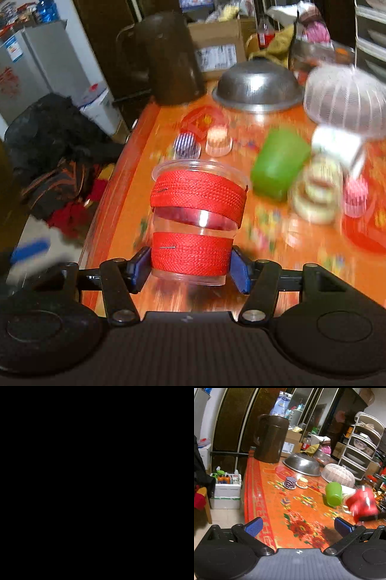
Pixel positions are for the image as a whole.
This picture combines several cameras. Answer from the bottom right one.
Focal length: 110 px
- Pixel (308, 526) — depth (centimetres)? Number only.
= 27.5
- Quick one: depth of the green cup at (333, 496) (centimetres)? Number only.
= 36.6
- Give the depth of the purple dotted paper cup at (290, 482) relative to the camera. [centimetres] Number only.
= 40.2
